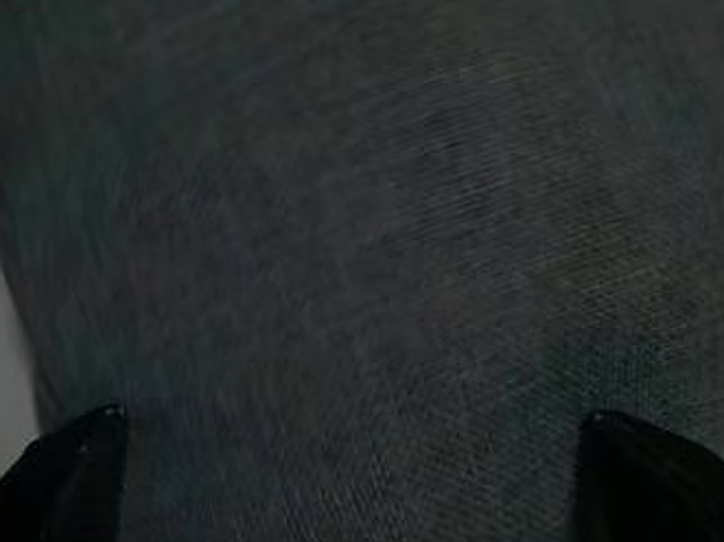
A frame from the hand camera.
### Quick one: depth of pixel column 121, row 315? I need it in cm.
It's about 11.6 cm away.

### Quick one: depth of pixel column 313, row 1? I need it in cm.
It's about 11.8 cm away.

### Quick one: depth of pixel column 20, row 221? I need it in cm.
It's about 12.4 cm away.

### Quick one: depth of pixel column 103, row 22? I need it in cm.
It's about 12.8 cm away.

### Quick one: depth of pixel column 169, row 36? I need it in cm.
It's about 12.4 cm away.

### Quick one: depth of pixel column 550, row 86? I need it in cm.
It's about 11.8 cm away.

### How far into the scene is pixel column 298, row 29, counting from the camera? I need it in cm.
Maybe 11.8 cm.

